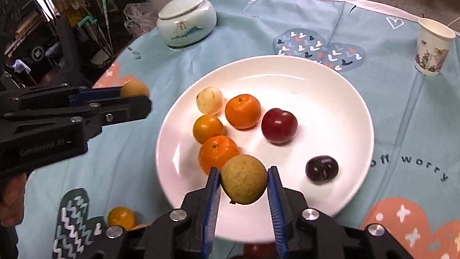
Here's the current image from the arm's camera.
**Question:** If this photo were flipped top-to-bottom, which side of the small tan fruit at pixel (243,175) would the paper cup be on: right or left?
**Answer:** Right

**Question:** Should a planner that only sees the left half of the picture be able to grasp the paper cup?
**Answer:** No

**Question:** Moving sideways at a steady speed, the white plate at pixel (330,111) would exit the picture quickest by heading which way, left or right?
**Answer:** Right

